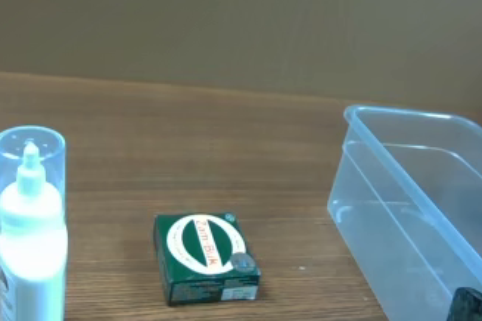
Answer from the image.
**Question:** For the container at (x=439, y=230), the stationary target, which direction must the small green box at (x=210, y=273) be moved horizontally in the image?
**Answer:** Right

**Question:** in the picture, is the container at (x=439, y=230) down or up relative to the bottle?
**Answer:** Down

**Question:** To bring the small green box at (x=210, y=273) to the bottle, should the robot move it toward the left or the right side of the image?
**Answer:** Left

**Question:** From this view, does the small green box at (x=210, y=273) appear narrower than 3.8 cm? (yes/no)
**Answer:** No

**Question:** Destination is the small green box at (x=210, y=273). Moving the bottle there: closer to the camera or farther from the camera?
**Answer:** Farther

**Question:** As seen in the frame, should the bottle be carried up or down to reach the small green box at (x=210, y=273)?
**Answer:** Down

